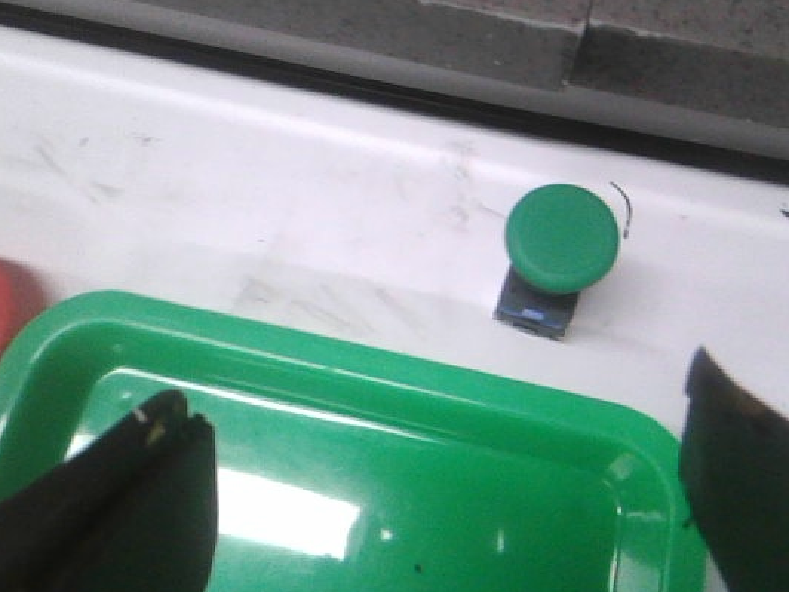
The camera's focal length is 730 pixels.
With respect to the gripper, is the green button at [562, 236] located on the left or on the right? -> I'd say right.
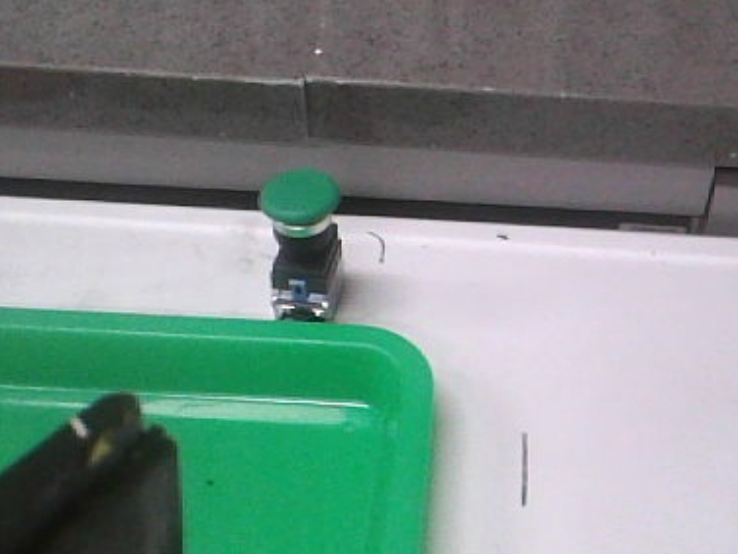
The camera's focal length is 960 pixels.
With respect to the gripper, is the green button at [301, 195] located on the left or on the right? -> I'd say left.
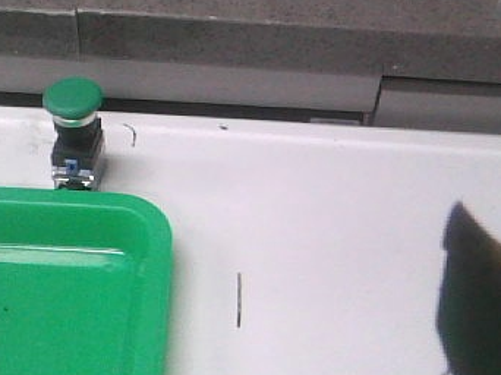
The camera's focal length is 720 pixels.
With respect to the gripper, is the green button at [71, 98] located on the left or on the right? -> I'd say left.
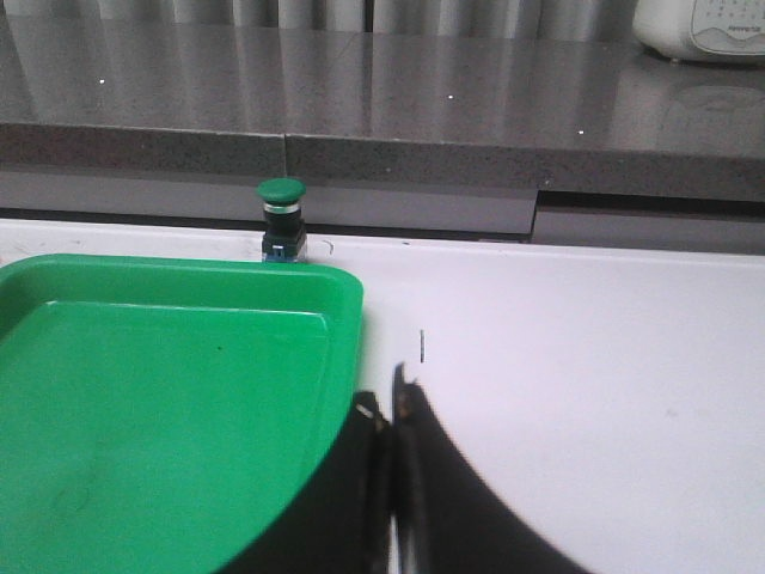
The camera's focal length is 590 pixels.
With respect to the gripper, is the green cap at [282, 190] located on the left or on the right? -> I'd say left.
